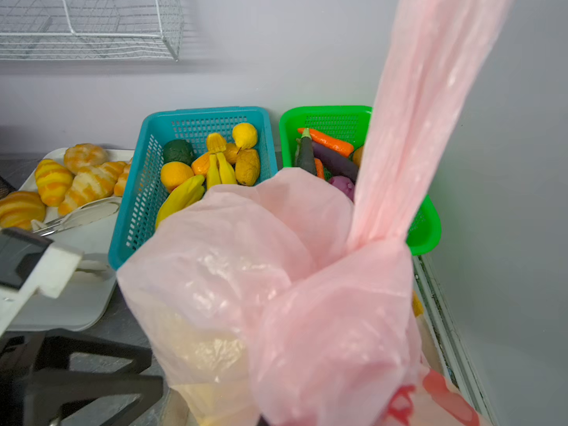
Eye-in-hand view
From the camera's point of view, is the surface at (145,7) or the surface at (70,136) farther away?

the surface at (70,136)

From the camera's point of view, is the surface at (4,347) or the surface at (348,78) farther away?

the surface at (348,78)

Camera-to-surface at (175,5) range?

460 mm

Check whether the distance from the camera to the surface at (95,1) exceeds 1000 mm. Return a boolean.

false

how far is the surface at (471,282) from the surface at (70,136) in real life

903 mm

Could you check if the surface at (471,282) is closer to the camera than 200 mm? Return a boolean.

false

